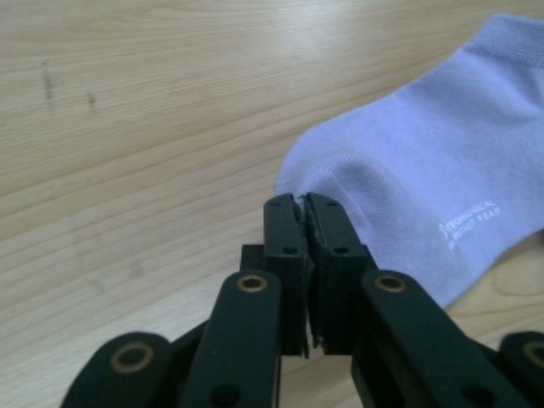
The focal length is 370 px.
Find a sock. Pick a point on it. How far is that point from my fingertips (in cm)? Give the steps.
Where the fingertips would meet: at (293, 228), depth ≈ 11.4 cm
Sock: at (473, 158), depth ≈ 15.7 cm
Ahead = object depth − fingertip depth = 15.7 − 11.4 = 4.3 cm
Right of the fingertips ≈ 8.1 cm
Down from the fingertips ≈ -2.7 cm
Straight-line distance = √(ahead² + right² + down²) = √(4.3² + 8.1² + (-2.7)²) = 9.6 cm
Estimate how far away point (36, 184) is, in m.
0.173
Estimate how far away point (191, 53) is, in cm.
22.1
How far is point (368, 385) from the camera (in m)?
0.069
